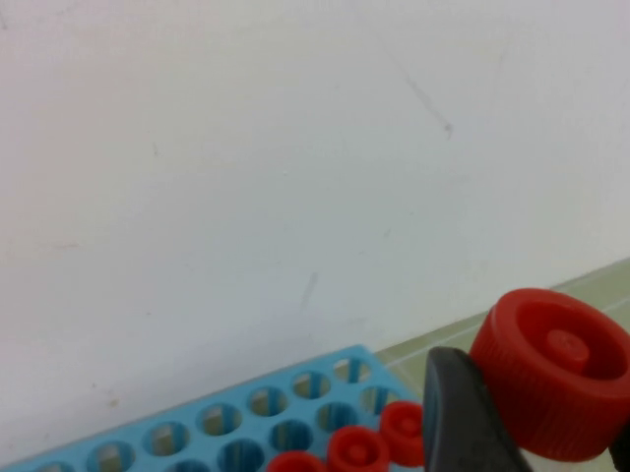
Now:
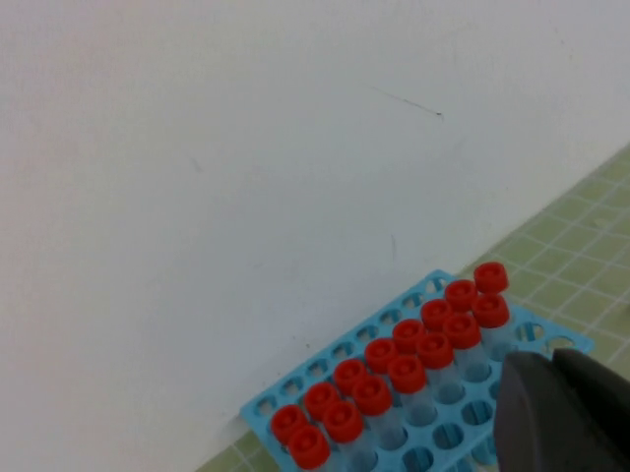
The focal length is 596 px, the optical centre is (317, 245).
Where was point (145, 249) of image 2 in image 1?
out of view
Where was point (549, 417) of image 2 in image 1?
on the gripper
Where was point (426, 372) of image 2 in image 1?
out of view
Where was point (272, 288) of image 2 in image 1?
[82, 290]
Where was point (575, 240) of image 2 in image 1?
hidden
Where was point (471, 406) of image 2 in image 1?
out of view
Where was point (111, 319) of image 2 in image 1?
out of view
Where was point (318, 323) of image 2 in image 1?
[146, 370]
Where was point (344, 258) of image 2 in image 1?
[230, 280]
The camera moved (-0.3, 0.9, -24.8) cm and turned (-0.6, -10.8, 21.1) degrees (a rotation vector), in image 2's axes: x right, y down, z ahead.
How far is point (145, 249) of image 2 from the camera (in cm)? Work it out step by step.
Match in image 1: out of view, so can't triangulate
Depth by eye ≈ 50.6 cm
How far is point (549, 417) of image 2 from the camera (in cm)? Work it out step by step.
Match in image 1: it moves with the camera, so can't triangulate
Depth by eye ≈ 8.8 cm
